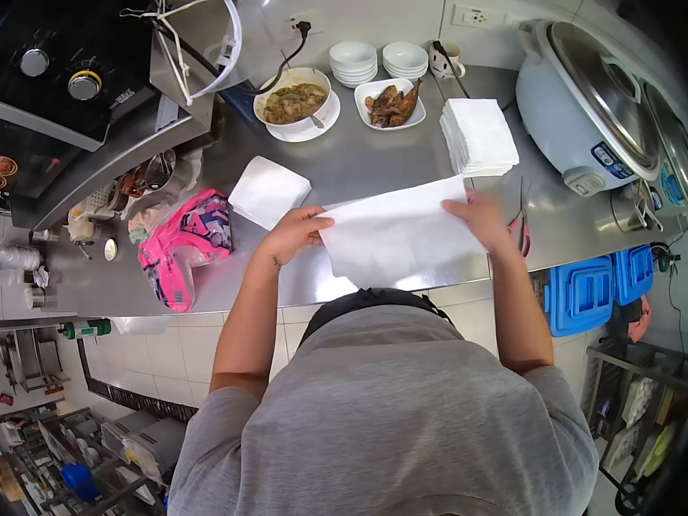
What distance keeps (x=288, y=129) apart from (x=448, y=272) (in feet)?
1.546

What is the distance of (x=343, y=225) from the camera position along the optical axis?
41.7 centimetres

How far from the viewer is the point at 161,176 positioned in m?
0.585

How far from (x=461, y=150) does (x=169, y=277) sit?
2.275ft

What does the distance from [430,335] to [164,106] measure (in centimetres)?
41.6

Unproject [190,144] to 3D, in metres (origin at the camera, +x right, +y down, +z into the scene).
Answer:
(-0.431, -0.331, 0.612)

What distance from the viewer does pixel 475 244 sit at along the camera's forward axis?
0.352m

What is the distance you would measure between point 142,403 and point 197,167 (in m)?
2.199

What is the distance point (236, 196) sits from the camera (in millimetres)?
549

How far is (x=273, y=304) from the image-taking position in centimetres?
40.8

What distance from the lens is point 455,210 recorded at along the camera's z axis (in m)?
0.388

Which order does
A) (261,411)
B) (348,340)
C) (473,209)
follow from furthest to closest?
(473,209), (348,340), (261,411)

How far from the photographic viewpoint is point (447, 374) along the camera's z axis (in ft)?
0.673

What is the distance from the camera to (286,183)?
0.537 metres

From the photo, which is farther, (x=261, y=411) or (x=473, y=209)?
(x=473, y=209)

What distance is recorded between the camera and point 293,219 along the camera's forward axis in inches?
16.86

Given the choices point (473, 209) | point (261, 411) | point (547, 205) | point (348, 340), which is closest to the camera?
point (261, 411)

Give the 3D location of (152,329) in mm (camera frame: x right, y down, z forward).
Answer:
(-991, 371, 1077)

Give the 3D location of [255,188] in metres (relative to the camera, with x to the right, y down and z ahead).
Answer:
(-0.191, -0.153, 0.542)

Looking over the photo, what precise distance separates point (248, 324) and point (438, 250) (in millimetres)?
298

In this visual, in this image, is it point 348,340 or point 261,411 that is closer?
point 261,411

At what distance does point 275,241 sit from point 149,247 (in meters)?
0.395

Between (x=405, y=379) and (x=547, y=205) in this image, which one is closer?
(x=405, y=379)
